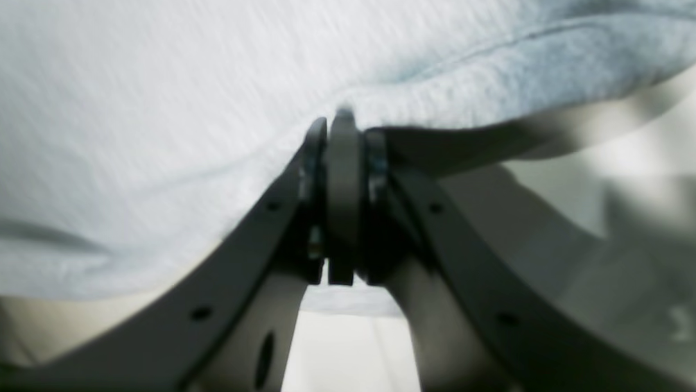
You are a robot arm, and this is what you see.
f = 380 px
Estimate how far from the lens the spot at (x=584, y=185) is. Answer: 15.6 centimeters
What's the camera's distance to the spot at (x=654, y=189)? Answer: 14.8 centimeters
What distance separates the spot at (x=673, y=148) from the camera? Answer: 14.2 centimeters
